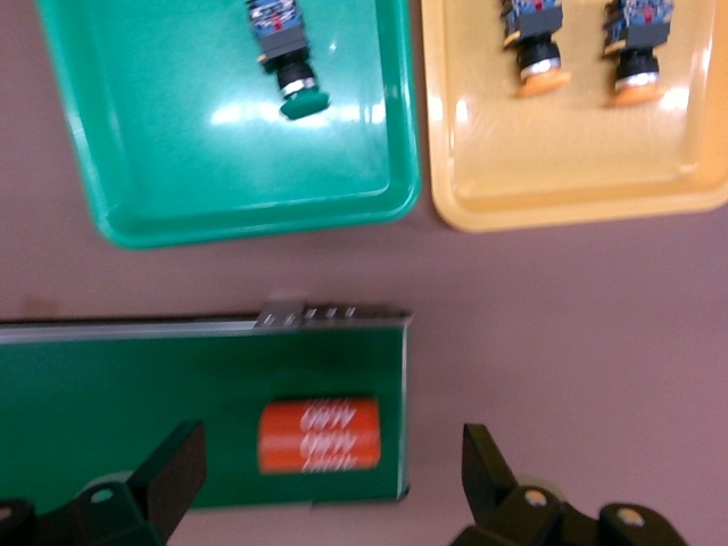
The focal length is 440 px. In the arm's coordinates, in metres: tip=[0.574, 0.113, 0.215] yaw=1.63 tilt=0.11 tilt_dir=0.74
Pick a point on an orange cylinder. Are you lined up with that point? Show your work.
Orange cylinder: pixel (317, 433)
Going straight down, the gripper lands at: (333, 291)
Offset right in the image: about -0.014 m
Offset up in the image: about -0.083 m
Image right, in the arm's axes = (cos(yaw), sin(yaw)) = (cos(1.63), sin(1.63)) = (-0.059, 0.998)
Image up, in the arm's axes = (-sin(yaw), cos(yaw)) = (-0.998, -0.059)
Move = offset right * image right + offset up * image up = -0.014 * (-0.059, 0.998) + (-0.083) * (-0.998, -0.059) = (0.084, -0.009) m
Target = tip + move = (0.574, 0.113) + (0.084, -0.009) = (0.658, 0.104) m
Distance to move = sqrt(0.084^2 + (-0.009)^2) = 0.084 m
Lined up (within 0.02 m)? 0.084 >= 0.02, so no
